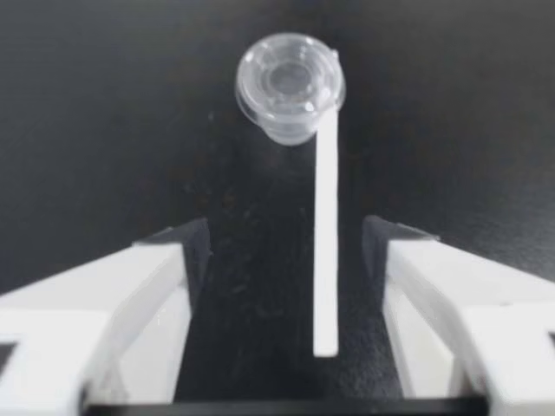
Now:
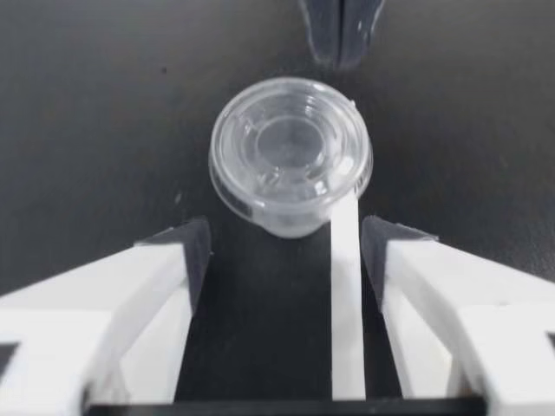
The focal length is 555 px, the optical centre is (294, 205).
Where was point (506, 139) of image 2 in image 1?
[435, 77]
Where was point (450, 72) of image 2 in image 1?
[401, 30]
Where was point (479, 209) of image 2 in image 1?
[413, 123]
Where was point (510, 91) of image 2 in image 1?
[441, 45]
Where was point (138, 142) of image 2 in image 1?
[187, 76]
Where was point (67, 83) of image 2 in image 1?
[136, 35]
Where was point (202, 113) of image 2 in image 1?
[230, 57]
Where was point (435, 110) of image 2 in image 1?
[389, 57]
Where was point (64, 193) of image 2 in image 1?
[140, 109]
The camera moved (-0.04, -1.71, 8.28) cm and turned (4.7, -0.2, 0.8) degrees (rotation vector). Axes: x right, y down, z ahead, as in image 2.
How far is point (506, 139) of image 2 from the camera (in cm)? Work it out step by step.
Same point in image 1: (435, 77)
Lens distortion: small
Without the rotation = (435, 77) rotated by (-4.7, 0.2, -0.8) degrees = (433, 122)
Parallax in x = 433 − 506 = -73 px
Pixels from centre = 433 − 294 = 139 px
Depth = (focal length × move right − pixels from centre × move ahead) / parallax = (555 × (-0.04) − 139 × 8.28) / (-73) = (-22.2 − 1150.92) / (-73) = -1173.12 / (-73) = 16.1 cm
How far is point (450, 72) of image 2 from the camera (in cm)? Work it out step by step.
Same point in image 1: (401, 30)
Lens distortion: small
Without the rotation = (401, 30) rotated by (-4.7, 0.2, -0.8) degrees = (399, 77)
Parallax in x = 399 − 450 = -51 px
Pixels from centre = 399 − 294 = 105 px
Depth = (focal length × move right − pixels from centre × move ahead) / parallax = (555 × (-0.04) − 105 × 8.28) / (-51) = (-22.2 − 869.4) / (-51) = -891.6 / (-51) = 17.5 cm
